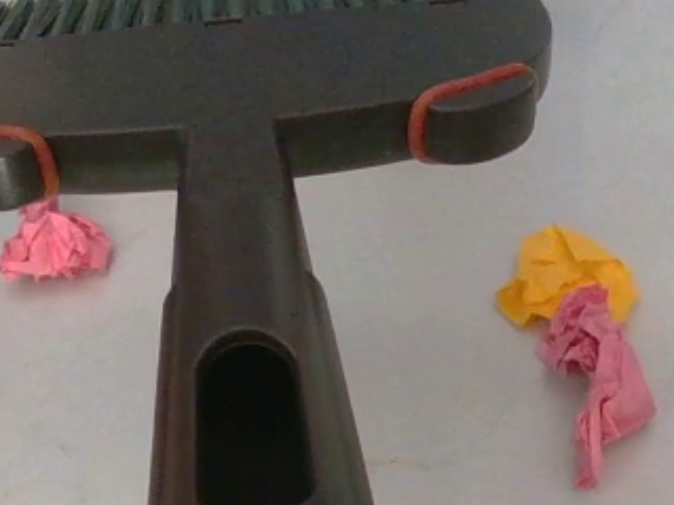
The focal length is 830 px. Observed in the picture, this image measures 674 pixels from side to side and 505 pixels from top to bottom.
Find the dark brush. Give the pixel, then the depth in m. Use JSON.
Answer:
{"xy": [237, 113], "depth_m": 0.151}

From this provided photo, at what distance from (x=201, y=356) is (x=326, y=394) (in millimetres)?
15

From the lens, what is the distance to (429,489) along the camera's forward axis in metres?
0.280

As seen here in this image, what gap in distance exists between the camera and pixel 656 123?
0.386 metres

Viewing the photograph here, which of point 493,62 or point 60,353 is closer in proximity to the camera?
point 493,62

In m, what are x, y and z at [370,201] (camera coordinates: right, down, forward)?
(0.015, -0.023, 0.381)

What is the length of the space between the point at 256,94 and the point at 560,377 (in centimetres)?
18.9

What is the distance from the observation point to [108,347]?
13.56 inches

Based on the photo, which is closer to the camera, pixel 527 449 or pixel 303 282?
pixel 303 282

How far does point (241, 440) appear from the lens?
8.5 centimetres

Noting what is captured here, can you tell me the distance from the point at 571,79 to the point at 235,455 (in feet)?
1.218

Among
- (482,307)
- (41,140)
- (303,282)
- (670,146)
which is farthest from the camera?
(670,146)

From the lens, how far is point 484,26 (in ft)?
0.592

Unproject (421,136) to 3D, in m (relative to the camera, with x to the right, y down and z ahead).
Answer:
(0.016, -0.022, 0.158)

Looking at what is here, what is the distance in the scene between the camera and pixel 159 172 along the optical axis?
15.5 centimetres

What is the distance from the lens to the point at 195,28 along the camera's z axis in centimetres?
18.4

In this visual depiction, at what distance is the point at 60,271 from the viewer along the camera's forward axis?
36.7 centimetres

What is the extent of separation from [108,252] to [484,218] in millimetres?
172
